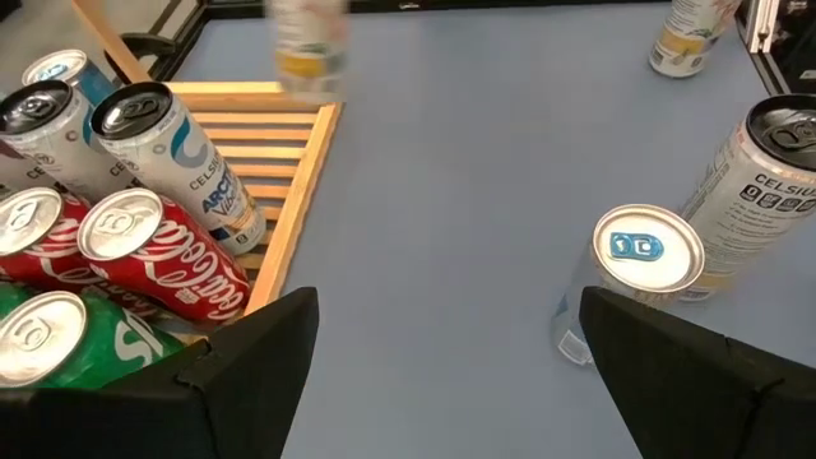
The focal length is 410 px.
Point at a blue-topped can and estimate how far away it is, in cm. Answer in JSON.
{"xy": [66, 65], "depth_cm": 32.7}
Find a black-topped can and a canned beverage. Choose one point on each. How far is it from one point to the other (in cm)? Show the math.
Black-topped can: at (752, 199), depth ~ 22.0 cm
Canned beverage: at (145, 126), depth ~ 24.9 cm
Gap across the image ~ 34.9 cm
Depth gap = 24.9 - 22.0 = 2.9 cm
Distance = sqrt(gap across the image**2 + depth gap**2) = sqrt(34.9**2 + 2.9**2) = 35.0 cm
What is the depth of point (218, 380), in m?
0.06
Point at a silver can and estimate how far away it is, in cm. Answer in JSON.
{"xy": [46, 110], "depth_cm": 26.5}
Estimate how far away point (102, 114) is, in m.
0.26
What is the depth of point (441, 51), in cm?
52.2
